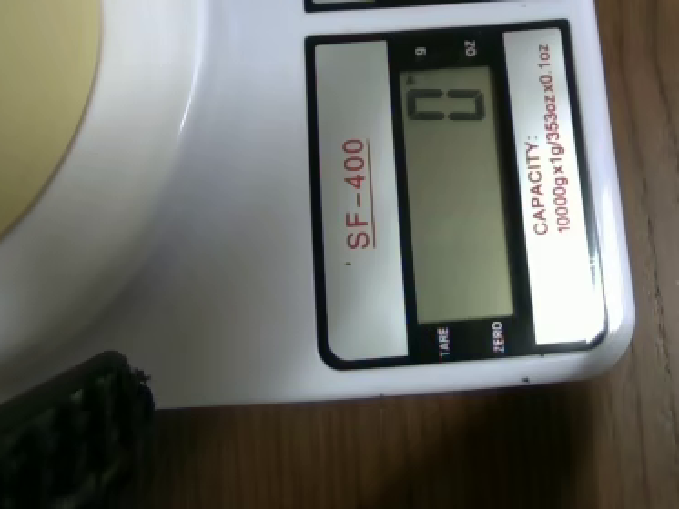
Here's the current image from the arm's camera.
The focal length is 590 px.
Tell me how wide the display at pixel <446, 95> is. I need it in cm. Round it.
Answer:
2 cm
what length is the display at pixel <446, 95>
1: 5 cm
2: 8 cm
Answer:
1
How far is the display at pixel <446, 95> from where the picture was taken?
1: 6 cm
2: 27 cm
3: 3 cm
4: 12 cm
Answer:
4
